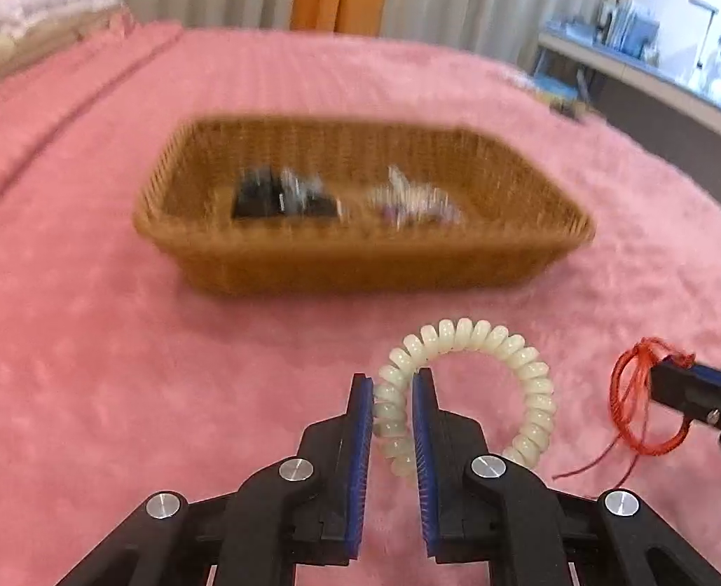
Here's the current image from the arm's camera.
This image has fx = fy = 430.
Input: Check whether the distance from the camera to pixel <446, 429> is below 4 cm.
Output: No.
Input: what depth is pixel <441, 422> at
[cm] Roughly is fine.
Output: 10 cm.
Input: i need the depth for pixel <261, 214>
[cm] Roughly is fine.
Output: 24 cm.
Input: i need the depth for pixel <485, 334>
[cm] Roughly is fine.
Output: 12 cm.
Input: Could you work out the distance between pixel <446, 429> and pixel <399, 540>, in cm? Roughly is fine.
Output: 9 cm.
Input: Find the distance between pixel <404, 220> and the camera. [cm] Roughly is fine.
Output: 29 cm.
